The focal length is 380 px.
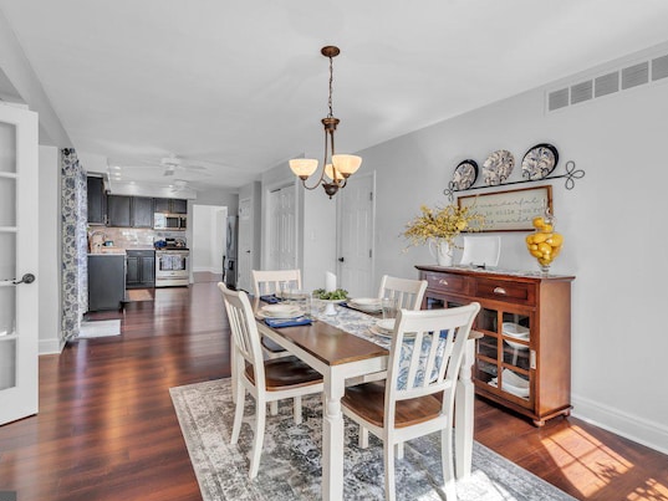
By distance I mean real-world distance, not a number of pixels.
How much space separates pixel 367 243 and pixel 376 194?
24.8 inches

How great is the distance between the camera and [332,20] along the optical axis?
211cm

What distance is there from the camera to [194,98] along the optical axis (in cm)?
333

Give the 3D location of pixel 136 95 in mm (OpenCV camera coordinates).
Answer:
(-1713, -1344, 3253)

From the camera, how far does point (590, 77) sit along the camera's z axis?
8.63ft

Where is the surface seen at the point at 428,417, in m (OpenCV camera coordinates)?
(0.42, 0.74, 1.66)

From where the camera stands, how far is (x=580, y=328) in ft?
8.81

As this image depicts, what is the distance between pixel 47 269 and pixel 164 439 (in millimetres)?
2741

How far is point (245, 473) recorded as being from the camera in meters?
1.91

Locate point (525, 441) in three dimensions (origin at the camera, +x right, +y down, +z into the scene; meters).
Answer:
(1.16, 1.16, 2.30)

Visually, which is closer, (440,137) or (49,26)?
(49,26)

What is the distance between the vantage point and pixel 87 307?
593 centimetres

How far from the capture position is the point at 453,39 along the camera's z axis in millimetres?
2304

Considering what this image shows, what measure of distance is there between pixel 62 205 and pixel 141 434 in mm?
3104

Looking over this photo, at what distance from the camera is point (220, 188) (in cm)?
890

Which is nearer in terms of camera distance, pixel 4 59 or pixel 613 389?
pixel 4 59

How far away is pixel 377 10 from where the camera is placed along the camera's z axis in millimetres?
2021

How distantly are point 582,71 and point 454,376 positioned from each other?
237 cm

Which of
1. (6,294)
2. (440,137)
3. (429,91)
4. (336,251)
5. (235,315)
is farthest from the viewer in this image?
(336,251)

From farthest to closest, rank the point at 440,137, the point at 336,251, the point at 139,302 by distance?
the point at 139,302 → the point at 336,251 → the point at 440,137

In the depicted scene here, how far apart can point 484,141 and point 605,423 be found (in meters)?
2.32

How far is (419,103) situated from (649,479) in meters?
2.99

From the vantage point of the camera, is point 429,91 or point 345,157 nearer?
point 345,157
